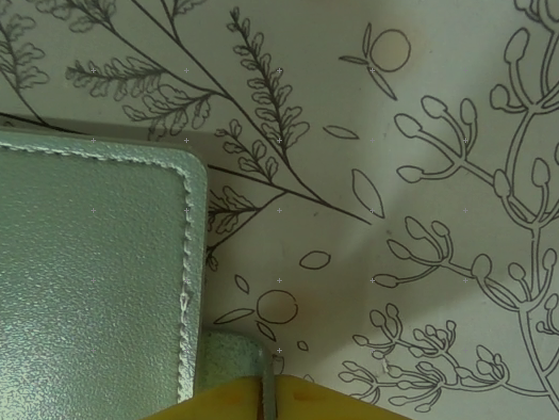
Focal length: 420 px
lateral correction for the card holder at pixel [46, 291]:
left: 4.6 centimetres
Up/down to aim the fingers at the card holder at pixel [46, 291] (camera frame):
up
